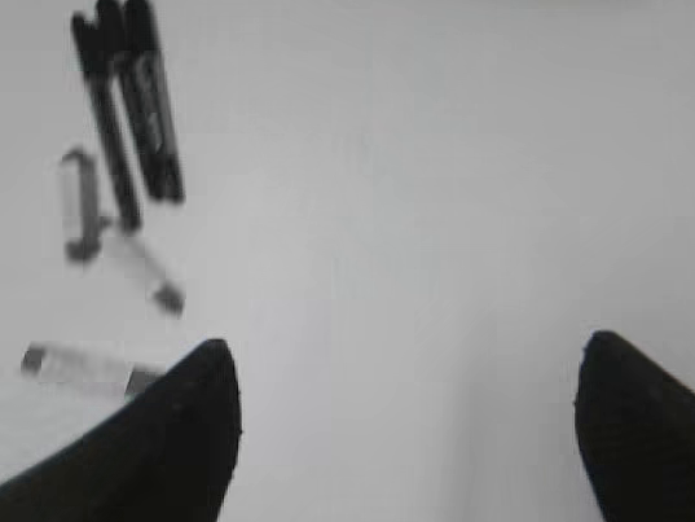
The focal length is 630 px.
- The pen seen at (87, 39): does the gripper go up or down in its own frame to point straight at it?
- up
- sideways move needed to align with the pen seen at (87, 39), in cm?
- left: 16.9 centimetres
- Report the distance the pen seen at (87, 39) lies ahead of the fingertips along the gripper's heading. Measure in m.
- 0.267 metres
